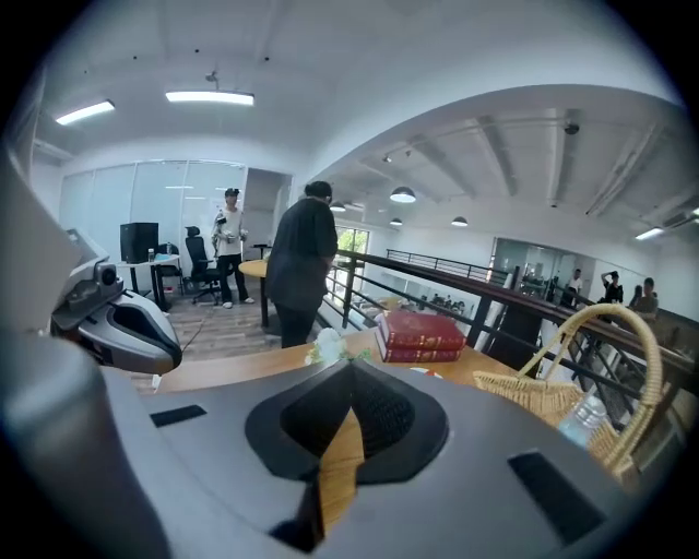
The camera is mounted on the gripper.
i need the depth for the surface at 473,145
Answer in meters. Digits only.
2.32

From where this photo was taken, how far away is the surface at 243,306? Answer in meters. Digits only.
2.27

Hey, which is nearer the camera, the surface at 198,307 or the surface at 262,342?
surface at 262,342

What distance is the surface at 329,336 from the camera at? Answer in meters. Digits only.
0.42

